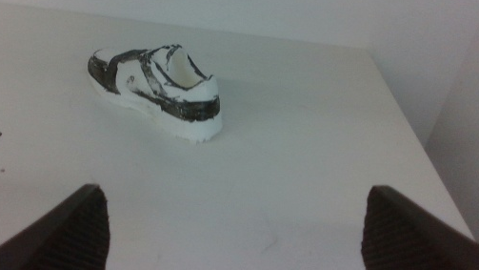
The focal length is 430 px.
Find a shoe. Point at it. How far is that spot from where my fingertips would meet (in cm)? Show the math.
Where the fingertips would meet: at (236, 216), depth ≈ 11.9 cm
Shoe: at (157, 90), depth ≈ 38.5 cm
Forward = object depth − fingertip depth = 38.5 − 11.9 = 26.6 cm
Right of the fingertips ≈ -5.4 cm
Down from the fingertips ≈ -4.1 cm
Straight-line distance = √(forward² + right² + down²) = √(26.6² + (-5.4)² + (-4.1)²) = 27.5 cm
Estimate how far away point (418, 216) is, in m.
0.096
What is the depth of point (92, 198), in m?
0.104
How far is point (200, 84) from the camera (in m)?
0.375
